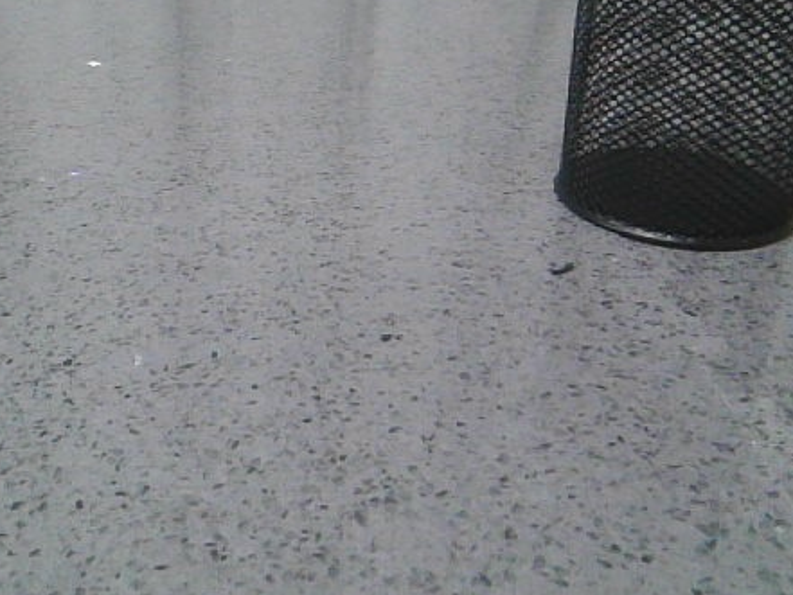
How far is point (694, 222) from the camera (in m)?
0.28
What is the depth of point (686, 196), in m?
0.28
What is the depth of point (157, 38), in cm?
68.6
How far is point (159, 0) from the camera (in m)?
0.68
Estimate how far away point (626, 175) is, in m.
0.29
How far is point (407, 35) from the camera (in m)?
0.69
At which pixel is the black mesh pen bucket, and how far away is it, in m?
(702, 38), 0.263 m
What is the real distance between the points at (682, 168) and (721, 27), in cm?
4.5
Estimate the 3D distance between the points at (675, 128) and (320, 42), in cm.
44.6
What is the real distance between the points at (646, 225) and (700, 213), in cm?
1.7
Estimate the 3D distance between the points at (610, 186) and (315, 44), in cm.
43.0
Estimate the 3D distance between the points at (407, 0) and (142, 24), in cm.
20.4
